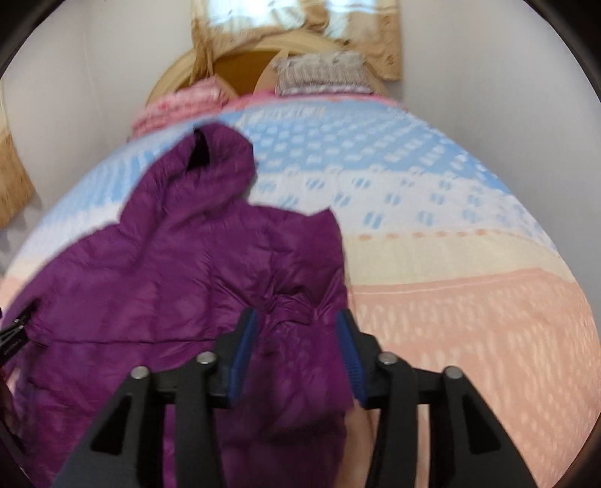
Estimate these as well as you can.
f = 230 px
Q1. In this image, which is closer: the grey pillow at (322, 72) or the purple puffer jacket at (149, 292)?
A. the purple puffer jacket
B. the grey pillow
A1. A

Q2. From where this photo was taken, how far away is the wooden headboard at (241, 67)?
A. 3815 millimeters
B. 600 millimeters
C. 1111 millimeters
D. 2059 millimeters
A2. C

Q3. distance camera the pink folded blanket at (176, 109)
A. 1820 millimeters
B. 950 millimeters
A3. B

